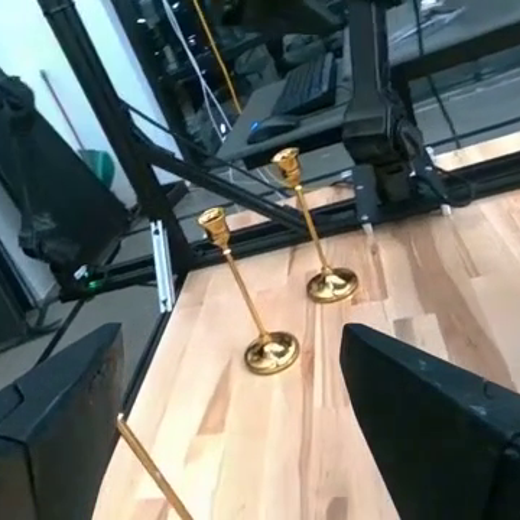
To center the gripper on the gold stem located at column 166, row 490, go left or right?
[a] left
[b] right
Answer: [a] left
How far does the hand need to go straight ahead to be even with the gold stem located at column 166, row 490?
[a] 67 mm
[b] 128 mm
Answer: [b] 128 mm
